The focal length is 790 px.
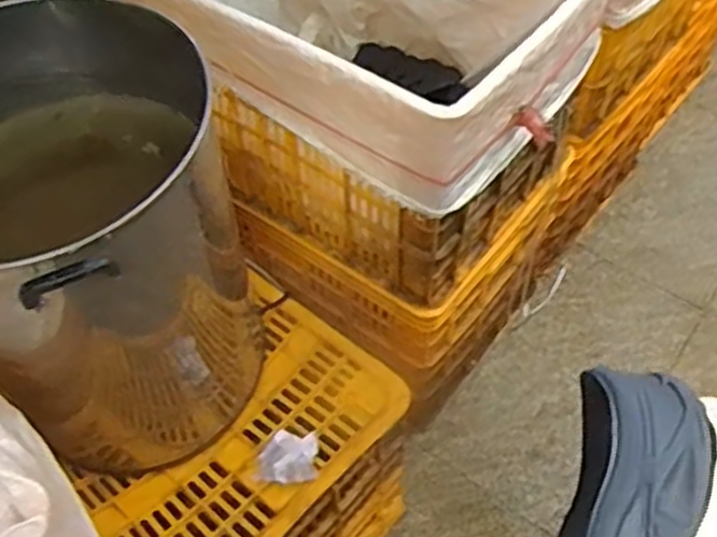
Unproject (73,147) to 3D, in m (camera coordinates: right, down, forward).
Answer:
(-0.373, -0.158, 1.013)

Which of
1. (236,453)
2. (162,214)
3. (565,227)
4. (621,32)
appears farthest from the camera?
(565,227)

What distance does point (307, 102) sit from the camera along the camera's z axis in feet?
3.459

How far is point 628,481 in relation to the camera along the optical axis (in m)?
0.281

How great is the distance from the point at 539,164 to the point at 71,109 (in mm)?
742

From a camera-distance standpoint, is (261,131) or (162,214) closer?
(162,214)

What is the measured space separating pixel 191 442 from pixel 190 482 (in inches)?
2.34

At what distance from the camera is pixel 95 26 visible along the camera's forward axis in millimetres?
931

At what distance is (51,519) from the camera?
643 millimetres

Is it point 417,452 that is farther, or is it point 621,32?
point 417,452

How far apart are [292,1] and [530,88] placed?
63.7 centimetres

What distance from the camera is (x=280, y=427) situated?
3.776ft

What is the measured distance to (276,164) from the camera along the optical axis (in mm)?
1248

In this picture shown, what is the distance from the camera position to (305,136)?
1.116m

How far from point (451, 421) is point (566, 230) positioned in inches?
19.82

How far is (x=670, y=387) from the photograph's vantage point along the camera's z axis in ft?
1.003

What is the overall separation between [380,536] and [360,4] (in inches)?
37.30

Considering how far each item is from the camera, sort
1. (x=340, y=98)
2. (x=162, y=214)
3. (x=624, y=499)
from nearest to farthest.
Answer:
(x=624, y=499) < (x=162, y=214) < (x=340, y=98)

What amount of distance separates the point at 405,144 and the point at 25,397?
60.9cm

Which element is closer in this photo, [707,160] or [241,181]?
[241,181]

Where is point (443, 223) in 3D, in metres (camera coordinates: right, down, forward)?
(0.115, -0.063, 1.091)

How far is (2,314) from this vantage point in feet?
2.799

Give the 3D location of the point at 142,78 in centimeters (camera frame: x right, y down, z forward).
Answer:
(-28.1, -24.8, 100.5)
